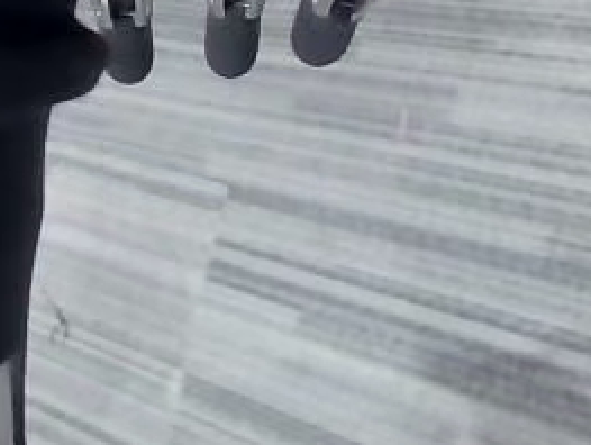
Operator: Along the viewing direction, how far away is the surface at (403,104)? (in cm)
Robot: approximately 64.2 centimeters
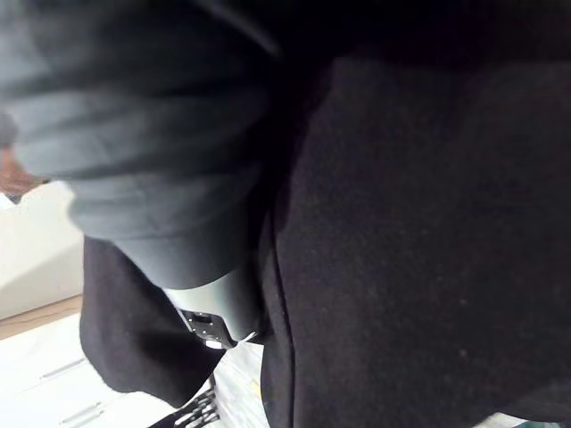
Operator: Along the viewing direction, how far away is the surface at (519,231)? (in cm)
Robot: approximately 4.9 centimeters
